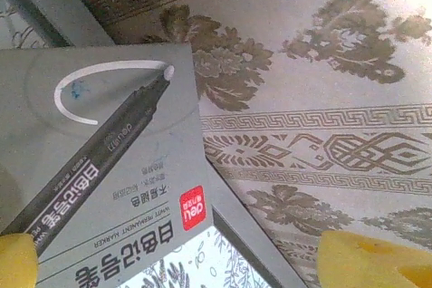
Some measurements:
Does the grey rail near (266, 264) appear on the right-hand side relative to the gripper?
Yes
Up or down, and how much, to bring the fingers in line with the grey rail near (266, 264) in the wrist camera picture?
Down by 14.5 cm
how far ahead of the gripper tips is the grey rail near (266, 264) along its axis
About 12.3 cm
